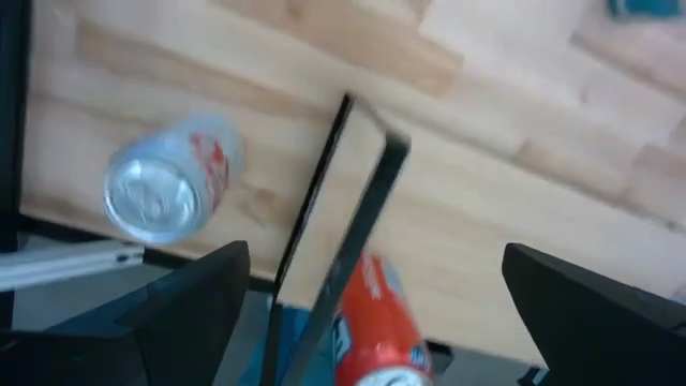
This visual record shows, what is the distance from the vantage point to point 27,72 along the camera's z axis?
277 millimetres

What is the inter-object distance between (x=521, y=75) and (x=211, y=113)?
279 mm

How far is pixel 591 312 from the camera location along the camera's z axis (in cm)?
7.4

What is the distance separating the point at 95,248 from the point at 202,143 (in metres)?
0.177

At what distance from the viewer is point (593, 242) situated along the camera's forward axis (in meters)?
0.335

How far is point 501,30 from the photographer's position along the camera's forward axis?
0.295m

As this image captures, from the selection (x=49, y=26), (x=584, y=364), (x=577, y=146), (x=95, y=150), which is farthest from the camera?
(x=577, y=146)

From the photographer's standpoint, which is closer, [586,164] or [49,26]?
[49,26]

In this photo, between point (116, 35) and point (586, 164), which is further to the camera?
point (586, 164)

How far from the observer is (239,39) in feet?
0.925

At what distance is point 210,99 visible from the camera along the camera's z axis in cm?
29.8

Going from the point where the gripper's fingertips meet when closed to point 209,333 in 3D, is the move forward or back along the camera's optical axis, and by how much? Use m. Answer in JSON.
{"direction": "back", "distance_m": 0.029}

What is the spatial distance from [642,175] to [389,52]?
30.2 cm

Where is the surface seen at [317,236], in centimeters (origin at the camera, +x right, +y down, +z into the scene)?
(-2.5, 3.5, 30.5)

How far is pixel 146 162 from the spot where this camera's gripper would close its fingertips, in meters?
0.150

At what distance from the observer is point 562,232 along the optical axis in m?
0.327

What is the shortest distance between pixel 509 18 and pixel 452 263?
221 millimetres

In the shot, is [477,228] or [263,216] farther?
[263,216]

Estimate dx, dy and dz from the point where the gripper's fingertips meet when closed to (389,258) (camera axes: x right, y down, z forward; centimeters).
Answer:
(3.0, 3.9, 21.1)

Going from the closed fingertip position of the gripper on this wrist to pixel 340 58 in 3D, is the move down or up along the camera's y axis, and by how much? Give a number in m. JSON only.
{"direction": "up", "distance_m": 0.136}

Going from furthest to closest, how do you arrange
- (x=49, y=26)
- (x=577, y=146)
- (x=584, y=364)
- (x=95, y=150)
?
(x=577, y=146) → (x=95, y=150) → (x=49, y=26) → (x=584, y=364)

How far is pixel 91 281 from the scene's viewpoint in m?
0.334

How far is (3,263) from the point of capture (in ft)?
0.818

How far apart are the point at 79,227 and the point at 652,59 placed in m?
0.563

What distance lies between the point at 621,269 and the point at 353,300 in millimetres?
292

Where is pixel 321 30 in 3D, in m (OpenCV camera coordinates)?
(-0.021, -0.136, 0.284)

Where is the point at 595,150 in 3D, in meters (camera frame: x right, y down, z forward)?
(0.252, -0.046, 0.347)
